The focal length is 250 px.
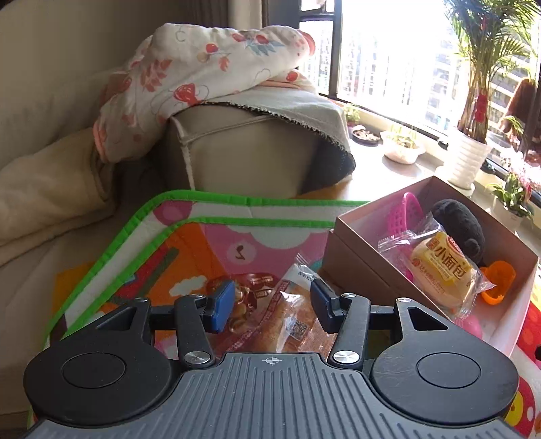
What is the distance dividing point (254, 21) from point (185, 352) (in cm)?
72.3

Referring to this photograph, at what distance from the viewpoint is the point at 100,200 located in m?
0.357

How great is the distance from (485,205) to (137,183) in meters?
1.931

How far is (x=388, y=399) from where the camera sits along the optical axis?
0.142ft

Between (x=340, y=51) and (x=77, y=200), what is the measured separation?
8.879ft

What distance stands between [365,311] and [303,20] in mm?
3224

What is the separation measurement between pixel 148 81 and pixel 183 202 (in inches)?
7.44

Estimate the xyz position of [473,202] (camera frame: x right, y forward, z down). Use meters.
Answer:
(0.258, 0.246, -0.026)

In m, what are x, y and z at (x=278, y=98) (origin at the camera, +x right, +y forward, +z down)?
(0.009, 0.318, -0.172)

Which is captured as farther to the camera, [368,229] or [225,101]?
[225,101]

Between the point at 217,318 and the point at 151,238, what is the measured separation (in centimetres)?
20.7

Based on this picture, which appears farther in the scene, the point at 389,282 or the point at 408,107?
the point at 408,107

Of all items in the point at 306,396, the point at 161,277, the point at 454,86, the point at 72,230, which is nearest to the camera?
the point at 306,396

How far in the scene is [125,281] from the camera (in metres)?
0.227

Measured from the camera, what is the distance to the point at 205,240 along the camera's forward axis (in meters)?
0.278

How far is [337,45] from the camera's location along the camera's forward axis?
2.078 metres

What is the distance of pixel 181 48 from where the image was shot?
28.2 centimetres

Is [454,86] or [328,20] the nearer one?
[454,86]

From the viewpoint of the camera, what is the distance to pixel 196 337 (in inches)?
2.72

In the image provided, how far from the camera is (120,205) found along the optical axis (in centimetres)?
44.4

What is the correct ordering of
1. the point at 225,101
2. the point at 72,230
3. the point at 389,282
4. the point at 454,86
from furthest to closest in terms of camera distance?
the point at 454,86 → the point at 72,230 → the point at 225,101 → the point at 389,282

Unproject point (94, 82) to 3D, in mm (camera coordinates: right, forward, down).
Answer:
(-551, 549, -438)

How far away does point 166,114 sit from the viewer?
0.284 meters
